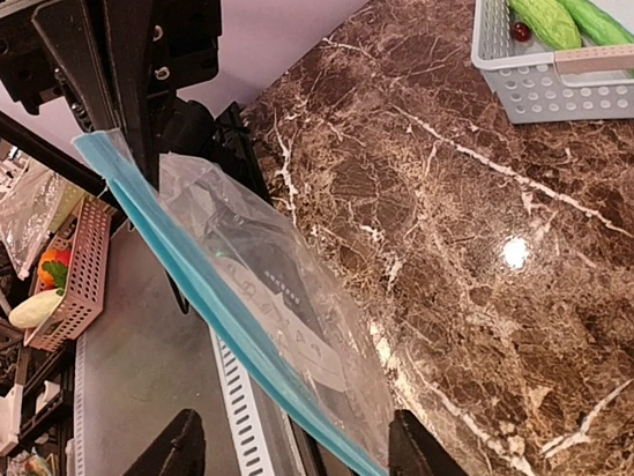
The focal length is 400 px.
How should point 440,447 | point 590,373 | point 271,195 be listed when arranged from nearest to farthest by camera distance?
point 440,447
point 590,373
point 271,195

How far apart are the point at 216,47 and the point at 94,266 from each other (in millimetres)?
632

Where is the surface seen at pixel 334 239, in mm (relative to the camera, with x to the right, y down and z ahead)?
(17, 2, 381)

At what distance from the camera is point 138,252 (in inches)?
24.88

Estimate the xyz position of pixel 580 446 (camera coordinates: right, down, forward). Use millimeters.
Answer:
(161, 126, 181)

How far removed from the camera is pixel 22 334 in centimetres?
269.0

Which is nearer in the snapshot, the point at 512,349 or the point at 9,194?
the point at 512,349

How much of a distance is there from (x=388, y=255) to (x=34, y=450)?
1357 mm

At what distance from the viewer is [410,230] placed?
1.093 ft

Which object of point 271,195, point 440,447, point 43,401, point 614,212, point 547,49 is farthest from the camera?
point 43,401

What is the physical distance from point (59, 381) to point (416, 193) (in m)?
0.738

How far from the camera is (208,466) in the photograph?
33.8cm

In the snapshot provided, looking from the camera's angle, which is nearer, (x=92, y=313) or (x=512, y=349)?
(x=512, y=349)

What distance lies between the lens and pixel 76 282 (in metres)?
0.596

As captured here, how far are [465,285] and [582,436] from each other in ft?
0.456

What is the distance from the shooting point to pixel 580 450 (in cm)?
18.1

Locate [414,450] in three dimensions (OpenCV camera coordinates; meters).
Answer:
(0.021, 0.046, 0.075)

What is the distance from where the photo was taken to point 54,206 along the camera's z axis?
67.5 centimetres

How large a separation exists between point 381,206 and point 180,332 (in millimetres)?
286

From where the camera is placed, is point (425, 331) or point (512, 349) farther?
point (425, 331)

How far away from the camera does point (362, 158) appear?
409 mm

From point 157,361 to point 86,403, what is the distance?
0.712 ft

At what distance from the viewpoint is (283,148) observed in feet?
1.666
